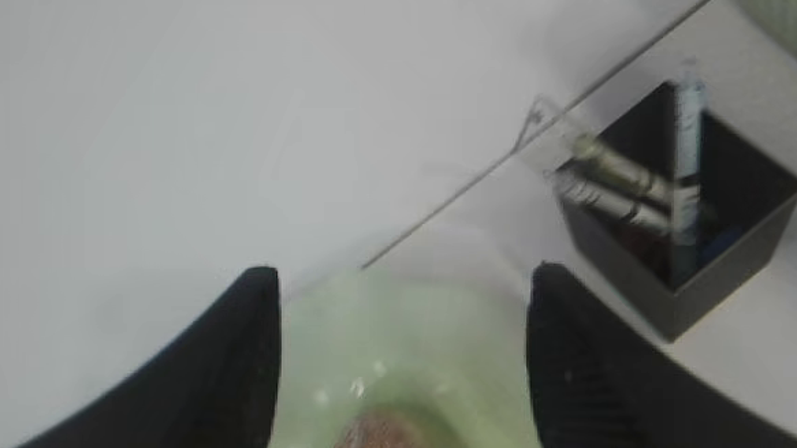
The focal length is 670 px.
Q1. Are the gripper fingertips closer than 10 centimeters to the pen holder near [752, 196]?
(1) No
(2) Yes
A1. (1) No

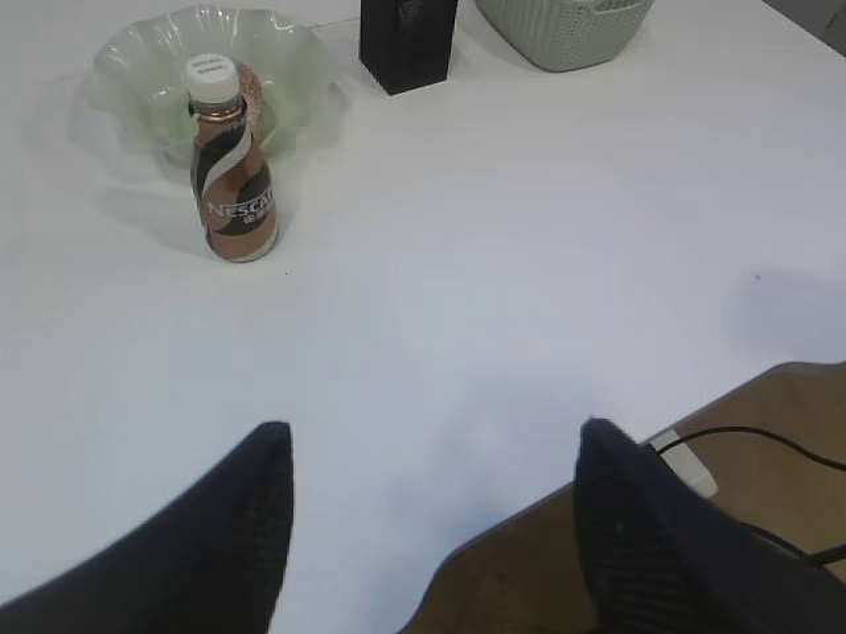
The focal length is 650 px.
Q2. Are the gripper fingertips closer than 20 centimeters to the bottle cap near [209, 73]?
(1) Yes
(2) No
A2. (2) No

